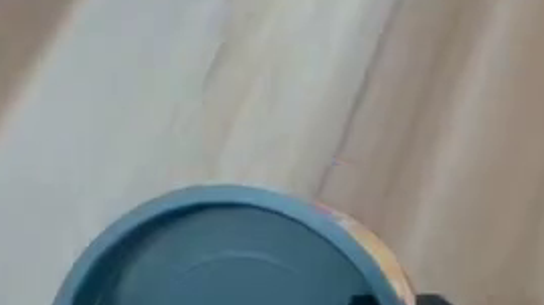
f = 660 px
What's the distance to the surface at (160, 237) from the camera position?
Answer: ~4.8 inches
What's the distance to the surface at (320, 25) from the camera position?
Answer: ~9.5 inches
What's the distance to the surface at (21, 160) from the camera position?
Answer: ~8.6 inches
What's the distance to the surface at (522, 245) from the camera position?
Answer: ~8.1 inches
